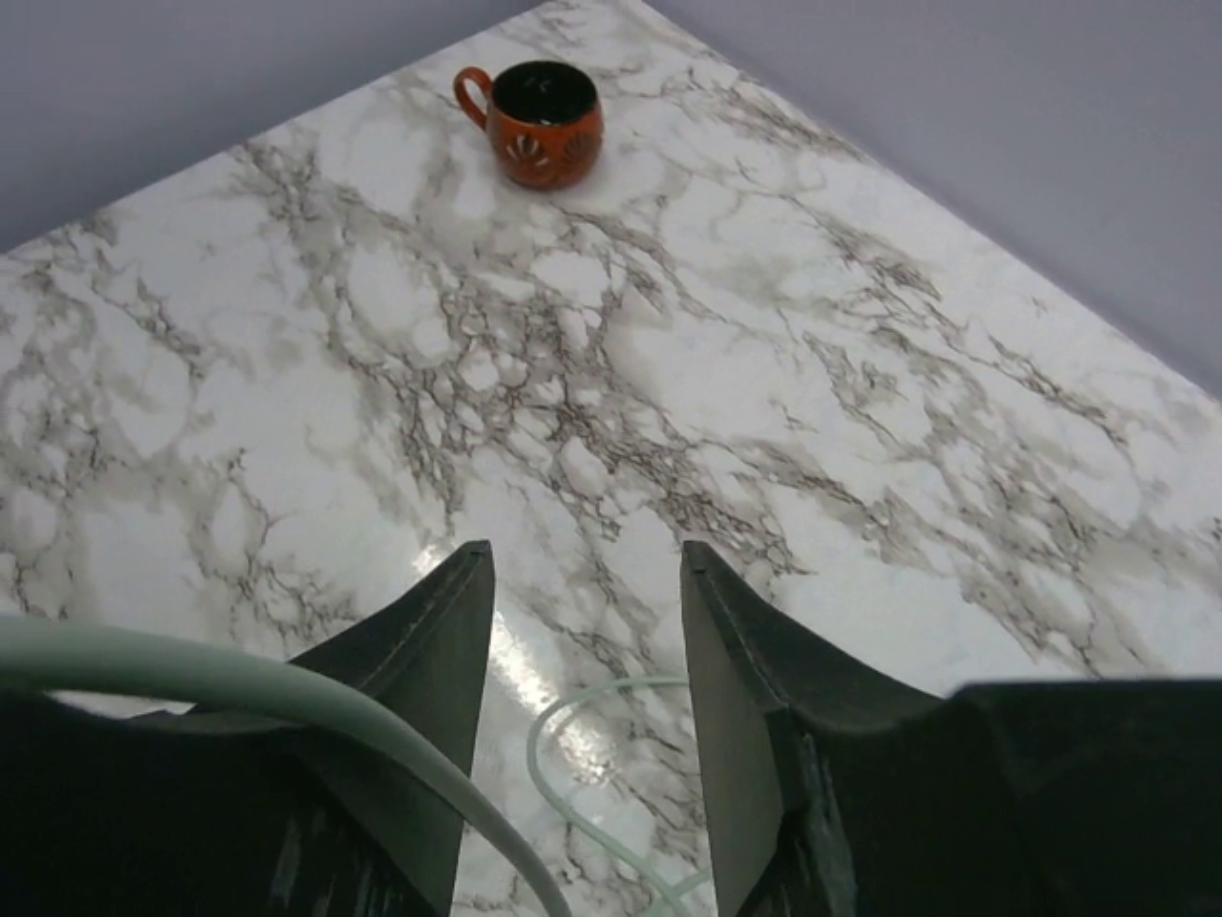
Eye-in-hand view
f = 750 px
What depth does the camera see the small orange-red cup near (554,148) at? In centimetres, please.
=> 49.8 cm.
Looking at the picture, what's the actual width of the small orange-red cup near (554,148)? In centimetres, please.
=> 8.1 cm
